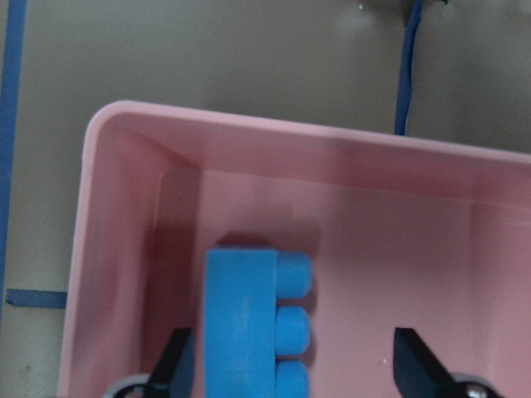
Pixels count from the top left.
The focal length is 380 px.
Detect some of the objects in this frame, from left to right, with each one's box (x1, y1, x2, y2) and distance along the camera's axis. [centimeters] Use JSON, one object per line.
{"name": "pink plastic bin", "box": [59, 102, 531, 398], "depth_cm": 25.6}
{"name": "blue toy block", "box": [204, 247, 312, 398], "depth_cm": 20.8}

